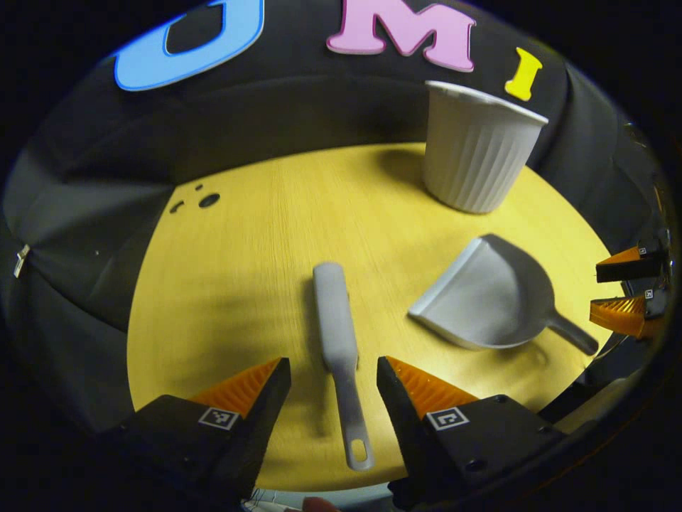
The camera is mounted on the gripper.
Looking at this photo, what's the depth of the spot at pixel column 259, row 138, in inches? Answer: roughly 15.4 in
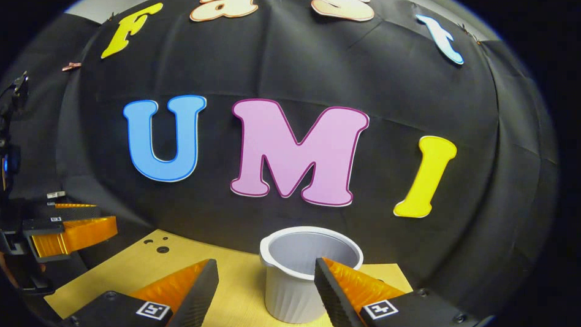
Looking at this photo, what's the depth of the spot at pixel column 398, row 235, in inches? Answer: roughly 21.8 in
